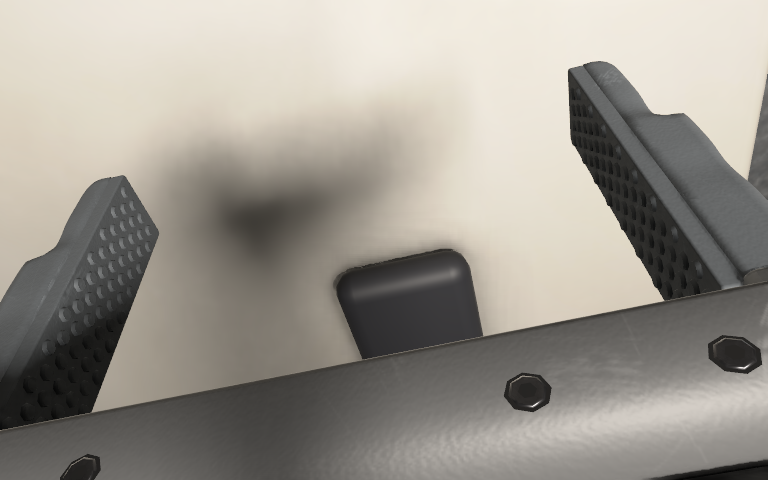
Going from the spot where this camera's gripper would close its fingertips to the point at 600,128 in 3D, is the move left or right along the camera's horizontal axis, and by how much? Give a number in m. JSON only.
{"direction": "right", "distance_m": 0.053}

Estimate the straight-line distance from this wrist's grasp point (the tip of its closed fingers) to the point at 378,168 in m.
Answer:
0.205

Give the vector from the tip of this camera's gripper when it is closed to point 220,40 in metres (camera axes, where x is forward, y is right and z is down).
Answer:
(0.151, -0.073, -0.079)

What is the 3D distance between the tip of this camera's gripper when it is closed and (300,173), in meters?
0.208

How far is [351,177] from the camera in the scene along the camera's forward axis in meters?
0.360

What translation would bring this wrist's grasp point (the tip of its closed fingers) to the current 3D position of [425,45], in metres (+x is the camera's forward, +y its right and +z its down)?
(0.158, 0.031, -0.079)

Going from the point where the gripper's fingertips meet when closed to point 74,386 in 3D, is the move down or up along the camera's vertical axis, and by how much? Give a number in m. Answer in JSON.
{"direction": "down", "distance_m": 0.049}

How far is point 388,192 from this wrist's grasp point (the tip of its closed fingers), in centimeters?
21.6

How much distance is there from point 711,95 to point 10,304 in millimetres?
350

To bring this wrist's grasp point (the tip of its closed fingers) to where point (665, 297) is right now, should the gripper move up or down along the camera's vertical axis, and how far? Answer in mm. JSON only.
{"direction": "down", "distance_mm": 31}

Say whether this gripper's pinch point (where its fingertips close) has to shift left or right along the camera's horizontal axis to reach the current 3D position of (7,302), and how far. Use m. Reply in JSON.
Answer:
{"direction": "left", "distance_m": 0.066}

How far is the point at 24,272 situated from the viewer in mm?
126

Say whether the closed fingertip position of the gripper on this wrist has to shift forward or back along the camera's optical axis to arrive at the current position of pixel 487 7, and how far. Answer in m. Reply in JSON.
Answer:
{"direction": "forward", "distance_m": 0.147}

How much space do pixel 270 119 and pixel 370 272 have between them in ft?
0.385

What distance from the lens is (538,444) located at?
2.28 inches

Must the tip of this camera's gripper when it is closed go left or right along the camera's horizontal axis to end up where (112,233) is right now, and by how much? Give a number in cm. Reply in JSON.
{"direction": "left", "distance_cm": 5.4}

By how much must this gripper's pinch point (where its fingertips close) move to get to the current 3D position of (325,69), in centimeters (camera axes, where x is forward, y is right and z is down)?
(16.3, -2.1, -6.8)

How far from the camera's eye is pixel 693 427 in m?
0.056

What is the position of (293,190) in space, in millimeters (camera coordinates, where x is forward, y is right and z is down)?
(363, -55, -30)

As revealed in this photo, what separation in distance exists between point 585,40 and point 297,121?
0.159 metres
